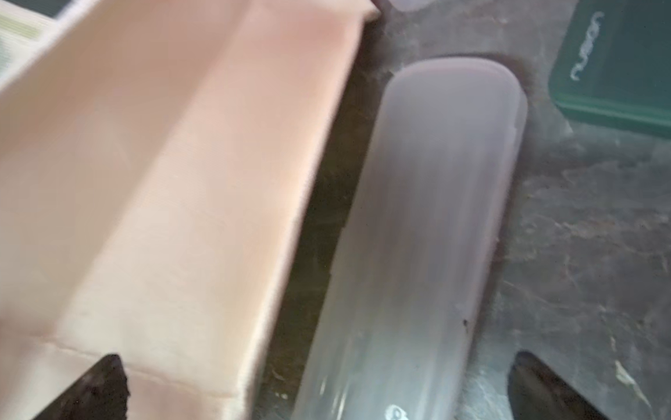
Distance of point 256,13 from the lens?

19.9 cm.

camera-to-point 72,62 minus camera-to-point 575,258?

-4.1 cm.

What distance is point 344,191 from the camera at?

25.5 cm.

